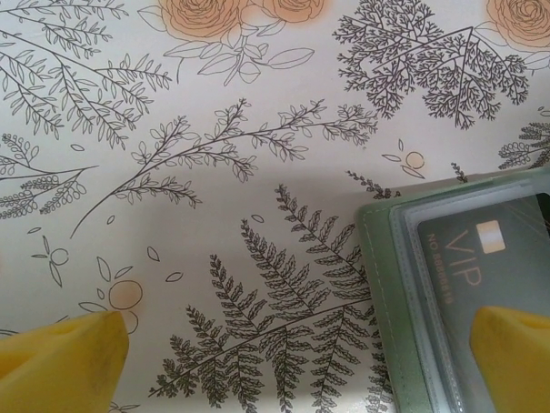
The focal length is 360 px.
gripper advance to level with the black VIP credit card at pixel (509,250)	38 millimetres
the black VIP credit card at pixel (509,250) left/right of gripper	right
